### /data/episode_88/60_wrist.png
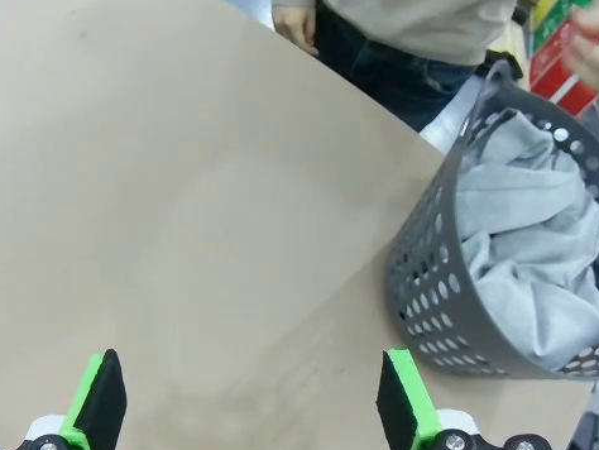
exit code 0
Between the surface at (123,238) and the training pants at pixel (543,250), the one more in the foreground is the training pants at pixel (543,250).
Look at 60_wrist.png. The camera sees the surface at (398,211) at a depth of 0.52 metres.
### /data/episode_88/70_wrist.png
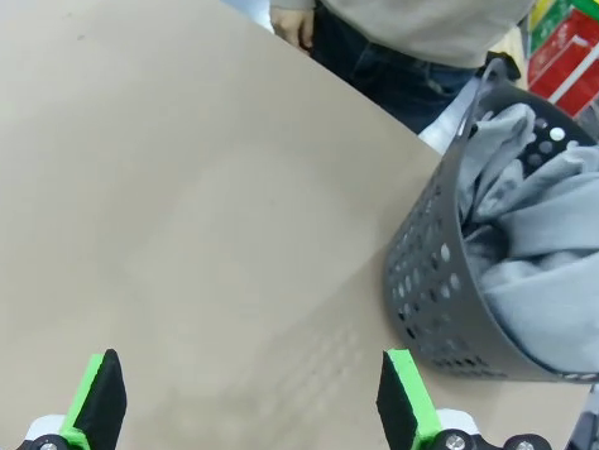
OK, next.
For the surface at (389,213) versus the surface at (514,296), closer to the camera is the surface at (514,296).
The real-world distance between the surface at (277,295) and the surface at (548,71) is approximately 1.98 metres.
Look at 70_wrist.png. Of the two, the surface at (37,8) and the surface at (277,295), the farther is the surface at (37,8).
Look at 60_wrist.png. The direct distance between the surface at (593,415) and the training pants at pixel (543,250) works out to 1.61 metres.
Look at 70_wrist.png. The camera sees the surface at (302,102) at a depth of 0.55 metres.
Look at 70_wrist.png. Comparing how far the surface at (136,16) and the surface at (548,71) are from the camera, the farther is the surface at (548,71).
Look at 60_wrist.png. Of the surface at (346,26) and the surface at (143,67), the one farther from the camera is the surface at (346,26).
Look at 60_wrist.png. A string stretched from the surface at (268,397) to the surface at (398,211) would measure 0.25 metres.
